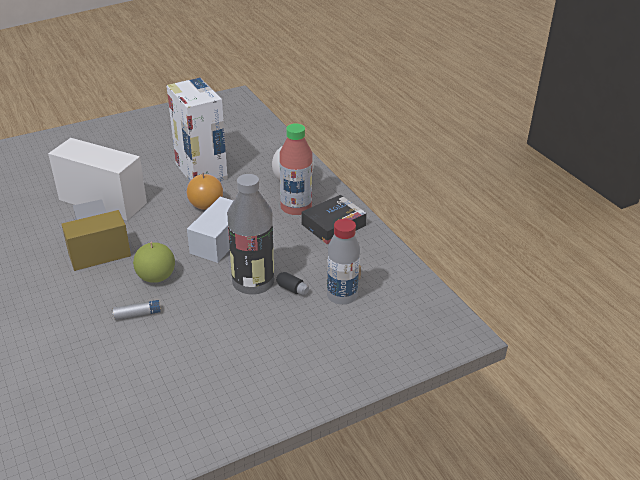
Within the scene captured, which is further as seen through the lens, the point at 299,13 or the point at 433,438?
the point at 299,13

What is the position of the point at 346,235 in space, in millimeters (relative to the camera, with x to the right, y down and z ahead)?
(37, -6, 1062)

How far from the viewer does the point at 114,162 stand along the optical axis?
4.110 ft

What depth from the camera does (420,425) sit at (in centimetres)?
190.9

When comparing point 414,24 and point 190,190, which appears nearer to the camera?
point 190,190

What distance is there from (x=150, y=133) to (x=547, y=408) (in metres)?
1.20

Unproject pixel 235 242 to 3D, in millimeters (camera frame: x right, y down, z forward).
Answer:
(-120, 4, 1093)

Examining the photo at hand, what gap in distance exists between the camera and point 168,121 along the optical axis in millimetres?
1555

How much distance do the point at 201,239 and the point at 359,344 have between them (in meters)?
0.30

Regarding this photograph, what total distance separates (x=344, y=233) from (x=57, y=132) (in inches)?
29.21

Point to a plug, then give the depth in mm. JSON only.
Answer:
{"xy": [292, 283], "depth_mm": 1134}

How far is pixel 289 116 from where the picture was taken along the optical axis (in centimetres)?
315.2

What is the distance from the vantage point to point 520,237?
252.4cm

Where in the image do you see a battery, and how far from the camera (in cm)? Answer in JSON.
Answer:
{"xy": [136, 310], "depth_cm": 109.2}

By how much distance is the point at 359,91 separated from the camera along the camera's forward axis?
10.947 feet

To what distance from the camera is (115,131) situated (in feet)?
4.99

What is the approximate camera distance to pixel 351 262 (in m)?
1.08

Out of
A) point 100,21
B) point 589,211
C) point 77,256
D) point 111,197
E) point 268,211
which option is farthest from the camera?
point 100,21

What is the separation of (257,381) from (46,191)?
0.59 m
